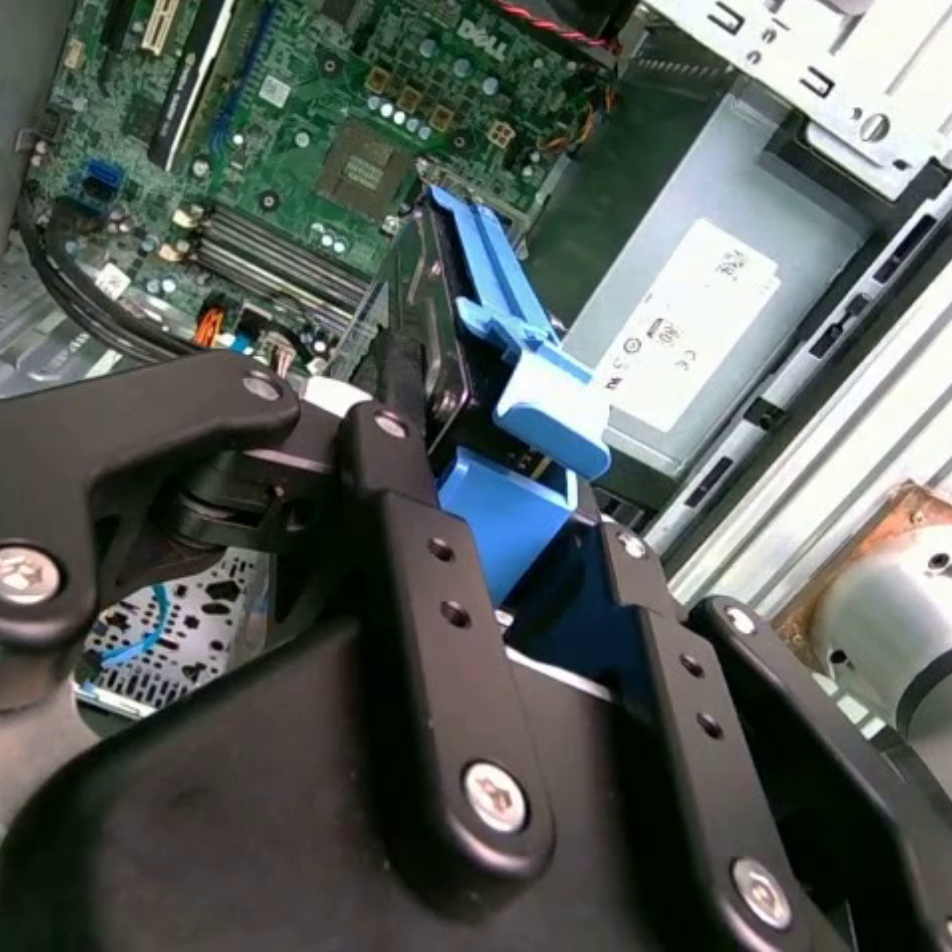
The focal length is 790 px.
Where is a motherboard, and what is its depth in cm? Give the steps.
Pixel: (249, 144)
Endpoints: (28, 175), (558, 175)
Span in pixels = 558 - 28 = 530 px
Physical span ≈ 28.0 cm
Depth = focal length · physical span / span in pixels = 790 · 28.0 / 530 = 41.7 cm
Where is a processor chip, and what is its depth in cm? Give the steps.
Pixel: (365, 170)
Endpoints: (348, 209), (382, 136)
Span in pixels = √((382 - 348)² + (209 - 136)²) = 81 px
Physical span ≈ 4.0 cm
Depth = focal length · physical span / span in pixels = 790 · 4.0 / 81 = 39.0 cm
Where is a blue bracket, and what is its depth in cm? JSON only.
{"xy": [550, 409], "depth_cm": 12.9}
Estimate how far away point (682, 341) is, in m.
0.311
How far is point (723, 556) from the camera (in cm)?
55.3
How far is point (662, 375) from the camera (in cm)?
31.8
